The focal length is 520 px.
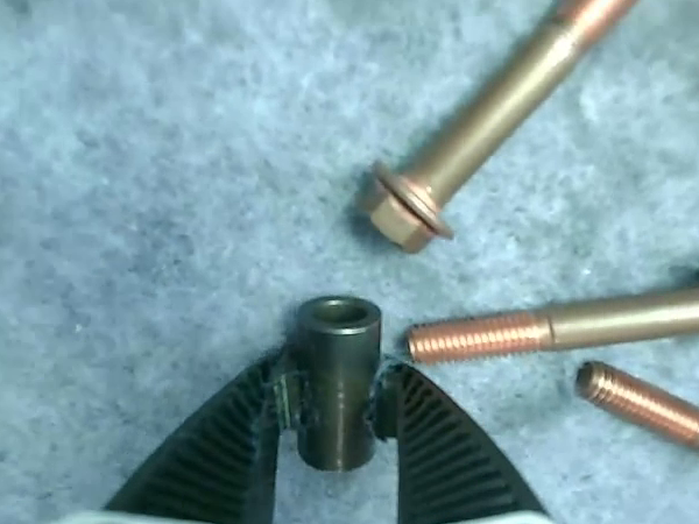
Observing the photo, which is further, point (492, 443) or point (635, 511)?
point (635, 511)

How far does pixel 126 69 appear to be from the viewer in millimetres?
101

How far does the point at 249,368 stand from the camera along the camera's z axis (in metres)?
0.112

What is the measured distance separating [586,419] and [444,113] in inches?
3.10

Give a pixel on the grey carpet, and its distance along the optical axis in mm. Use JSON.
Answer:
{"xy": [155, 164], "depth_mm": 107}

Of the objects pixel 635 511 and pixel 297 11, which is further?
pixel 635 511

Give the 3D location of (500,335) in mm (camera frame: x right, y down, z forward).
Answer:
(31, 15, 108)

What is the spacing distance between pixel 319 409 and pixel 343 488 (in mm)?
36

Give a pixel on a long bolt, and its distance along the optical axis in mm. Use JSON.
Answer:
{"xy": [503, 100], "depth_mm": 92}

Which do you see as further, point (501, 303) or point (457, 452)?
point (501, 303)

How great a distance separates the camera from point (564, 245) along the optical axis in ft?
0.358

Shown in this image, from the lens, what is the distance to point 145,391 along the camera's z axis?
12.4cm

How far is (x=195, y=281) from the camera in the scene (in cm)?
11.5

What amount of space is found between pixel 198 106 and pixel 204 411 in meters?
0.058

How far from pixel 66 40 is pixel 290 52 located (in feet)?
0.136

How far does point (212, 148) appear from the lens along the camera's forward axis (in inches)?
4.16

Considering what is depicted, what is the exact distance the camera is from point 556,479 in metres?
0.128

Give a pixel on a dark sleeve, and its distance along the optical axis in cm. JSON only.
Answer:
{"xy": [337, 339], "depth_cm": 10.1}

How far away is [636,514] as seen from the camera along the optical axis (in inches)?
5.15

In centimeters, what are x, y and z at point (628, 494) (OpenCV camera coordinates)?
(7.0, 5.8, 12.9)
